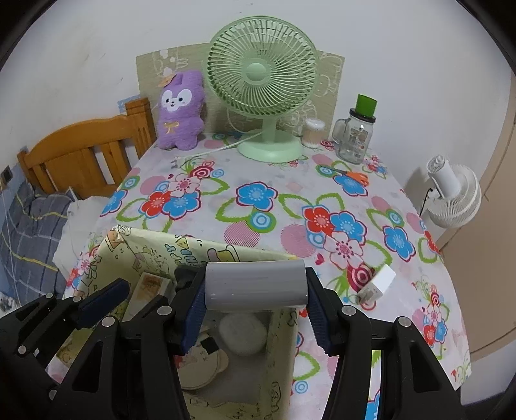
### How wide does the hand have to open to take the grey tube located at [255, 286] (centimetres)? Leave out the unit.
2.8

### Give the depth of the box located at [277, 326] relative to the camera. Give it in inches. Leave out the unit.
6.0

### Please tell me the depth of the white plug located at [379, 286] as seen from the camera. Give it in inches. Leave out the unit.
8.2

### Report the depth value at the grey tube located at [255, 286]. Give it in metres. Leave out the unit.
0.098

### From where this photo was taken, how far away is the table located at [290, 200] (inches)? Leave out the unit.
14.3

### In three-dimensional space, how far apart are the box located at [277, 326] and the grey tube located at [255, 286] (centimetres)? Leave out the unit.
8.1

